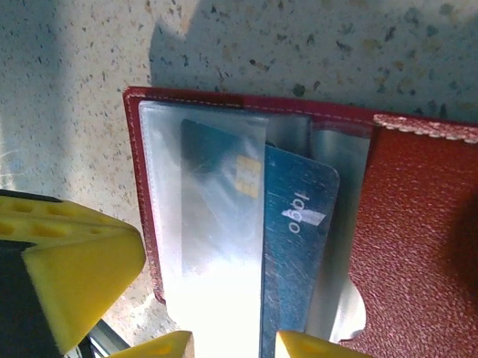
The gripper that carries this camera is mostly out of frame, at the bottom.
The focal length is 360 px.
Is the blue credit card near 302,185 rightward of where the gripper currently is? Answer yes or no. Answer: Yes
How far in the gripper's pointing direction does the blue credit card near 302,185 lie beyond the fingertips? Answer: The blue credit card near 302,185 is 0.6 inches ahead.
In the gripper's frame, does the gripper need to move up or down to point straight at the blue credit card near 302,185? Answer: It's up in the gripper's frame.
